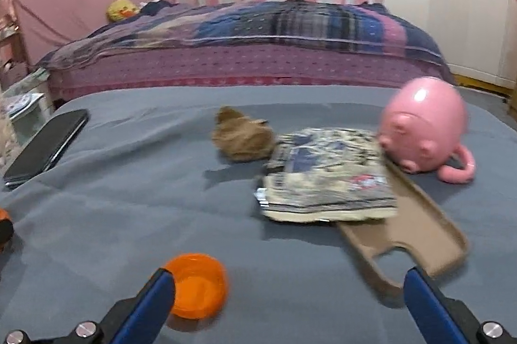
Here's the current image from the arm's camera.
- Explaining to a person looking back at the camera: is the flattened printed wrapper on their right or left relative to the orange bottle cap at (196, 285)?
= left
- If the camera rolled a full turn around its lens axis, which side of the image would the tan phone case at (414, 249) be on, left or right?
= right
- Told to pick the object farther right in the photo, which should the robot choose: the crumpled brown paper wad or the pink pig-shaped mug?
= the pink pig-shaped mug
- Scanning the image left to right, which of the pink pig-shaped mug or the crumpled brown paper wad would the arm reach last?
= the pink pig-shaped mug
